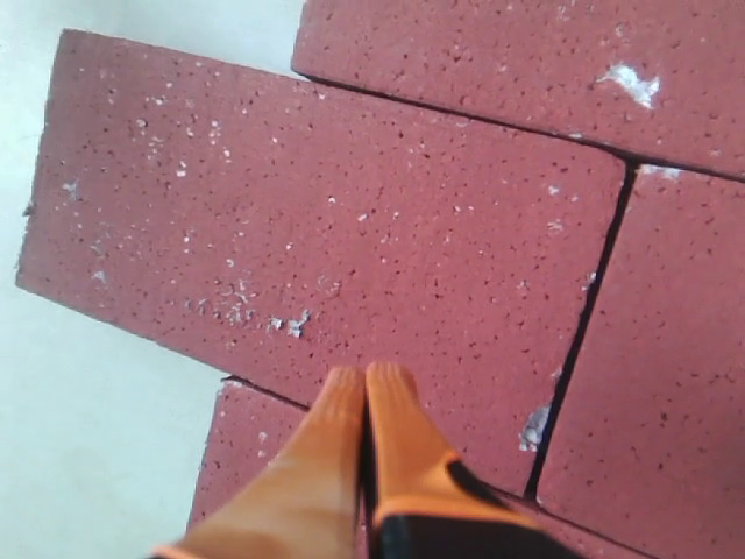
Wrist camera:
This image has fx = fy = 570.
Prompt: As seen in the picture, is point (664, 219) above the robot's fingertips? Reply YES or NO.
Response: YES

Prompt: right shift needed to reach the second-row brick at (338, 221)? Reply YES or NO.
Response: NO

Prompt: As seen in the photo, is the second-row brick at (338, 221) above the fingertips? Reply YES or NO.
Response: YES

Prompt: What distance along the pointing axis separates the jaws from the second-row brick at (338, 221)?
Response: 10.3 centimeters

